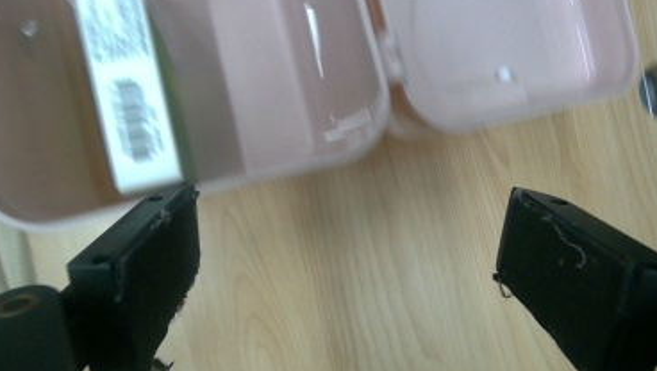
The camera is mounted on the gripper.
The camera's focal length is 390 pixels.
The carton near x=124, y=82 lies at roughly 16.8 centimeters from the camera.
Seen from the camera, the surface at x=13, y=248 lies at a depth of 26.8 centimeters.
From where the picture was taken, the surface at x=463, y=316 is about 30.5 centimeters away.
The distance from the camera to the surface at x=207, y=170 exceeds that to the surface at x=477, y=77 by 4.6 centimeters.
